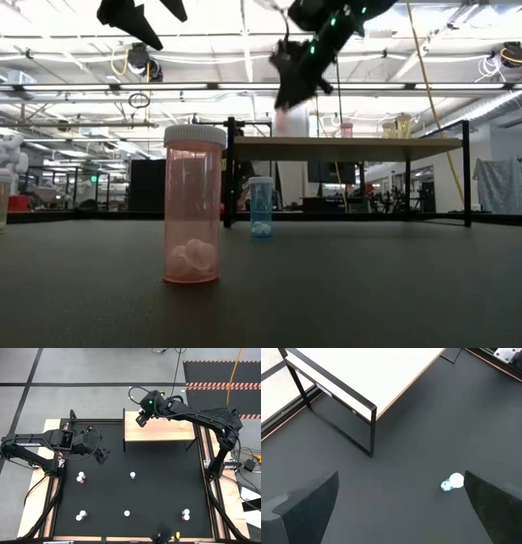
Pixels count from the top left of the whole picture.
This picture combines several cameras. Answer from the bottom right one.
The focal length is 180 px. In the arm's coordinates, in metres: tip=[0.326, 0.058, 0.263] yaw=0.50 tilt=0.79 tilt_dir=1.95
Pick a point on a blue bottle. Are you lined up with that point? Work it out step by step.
Blue bottle: at (452, 482)
Spot straight below the gripper: (373, 513)
Offset right in the image ≈ 0.142 m
Offset up in the image ≈ 0.050 m
Image right, in the arm's axes = (cos(yaw), sin(yaw)) = (cos(0.50), sin(0.50)) = (0.878, 0.479)
Image up, in the arm's axes = (-sin(yaw), cos(yaw)) = (-0.479, 0.878)
Move = offset right × image right + offset up × image up = 0.142 × (0.878, 0.479) + 0.050 × (-0.479, 0.878) = (0.101, 0.112) m
New position = tip + move = (0.326, 0.058) + (0.101, 0.112) = (0.427, 0.170) m
Distance to move = √(0.101² + 0.112²) = 0.151 m
Lined up (within 0.02 m)? 0.151 ≥ 0.02, so no
